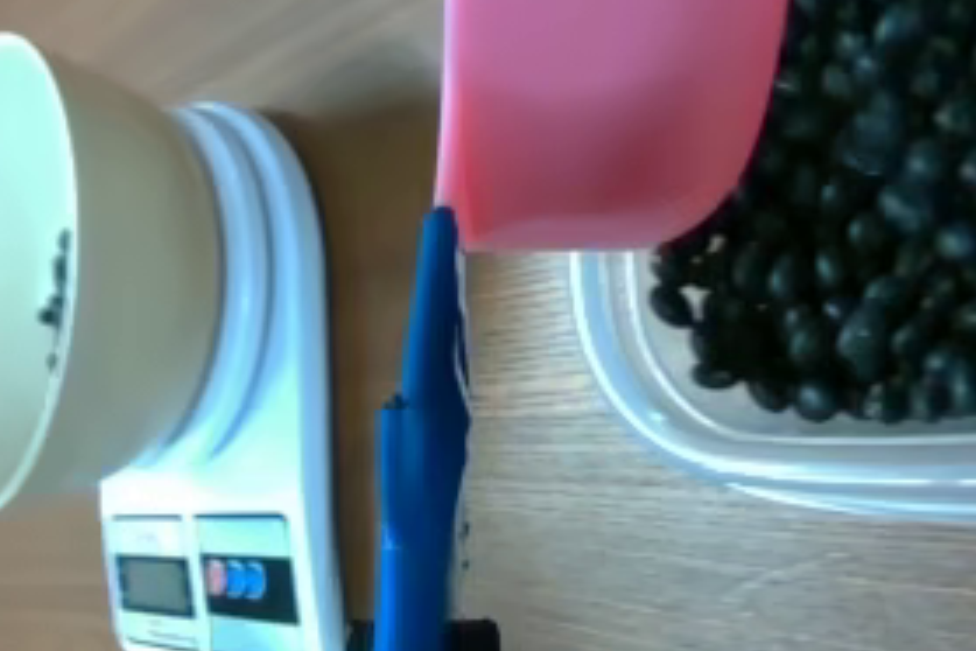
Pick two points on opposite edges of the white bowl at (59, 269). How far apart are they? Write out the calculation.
Real span: about 13.5 cm
Endpoints: (59, 61), (59, 488)
Span in the image = 488 - 61 = 427 px
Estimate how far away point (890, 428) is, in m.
0.201
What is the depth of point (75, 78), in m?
0.359
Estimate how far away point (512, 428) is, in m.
0.339
